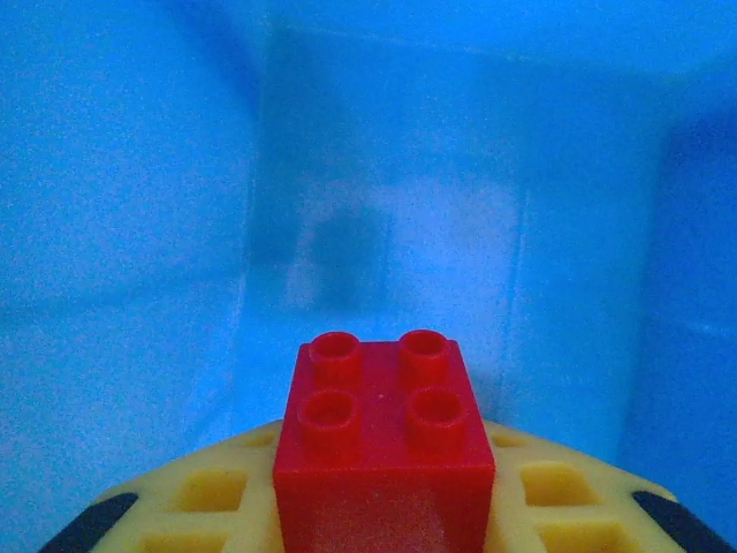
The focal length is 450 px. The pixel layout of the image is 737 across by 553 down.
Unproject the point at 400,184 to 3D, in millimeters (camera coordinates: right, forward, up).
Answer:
(8, 139, 28)

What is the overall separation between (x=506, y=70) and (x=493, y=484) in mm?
121

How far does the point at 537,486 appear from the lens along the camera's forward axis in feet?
0.23

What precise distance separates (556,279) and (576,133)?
46 millimetres

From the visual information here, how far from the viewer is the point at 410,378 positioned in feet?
0.27

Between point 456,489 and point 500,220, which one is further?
point 500,220

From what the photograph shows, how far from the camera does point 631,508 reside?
0.06m

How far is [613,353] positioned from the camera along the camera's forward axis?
14.7 centimetres

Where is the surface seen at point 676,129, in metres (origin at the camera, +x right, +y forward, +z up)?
(0.091, 0.134, 0.044)

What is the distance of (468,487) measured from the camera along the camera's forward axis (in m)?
0.06

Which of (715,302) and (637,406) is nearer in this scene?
(715,302)

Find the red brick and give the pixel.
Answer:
(386,444)

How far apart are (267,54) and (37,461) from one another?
4.64 inches

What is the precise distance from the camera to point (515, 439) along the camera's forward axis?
0.08 metres

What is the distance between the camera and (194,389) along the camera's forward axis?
0.11 meters

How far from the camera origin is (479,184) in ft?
0.46
